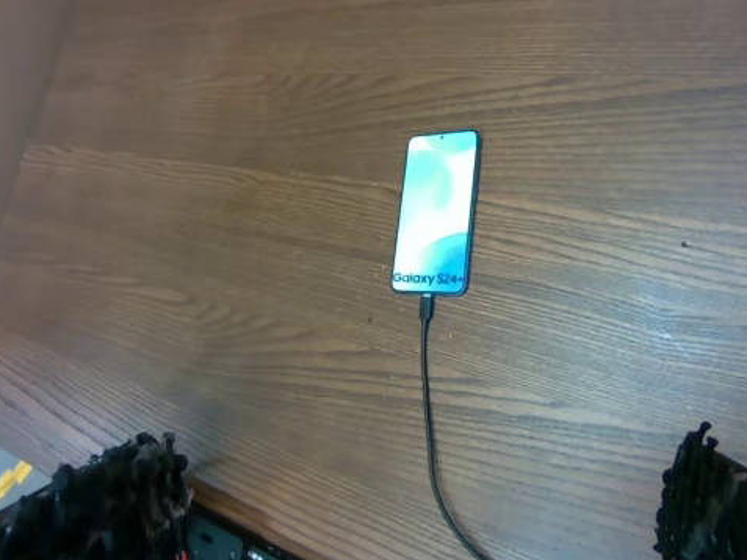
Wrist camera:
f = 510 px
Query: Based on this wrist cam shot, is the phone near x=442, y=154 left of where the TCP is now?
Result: Nope.
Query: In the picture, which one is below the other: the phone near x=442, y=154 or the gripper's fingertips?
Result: The gripper's fingertips.
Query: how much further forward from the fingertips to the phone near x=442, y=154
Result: 42.4 cm.
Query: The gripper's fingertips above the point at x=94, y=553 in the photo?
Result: Yep.
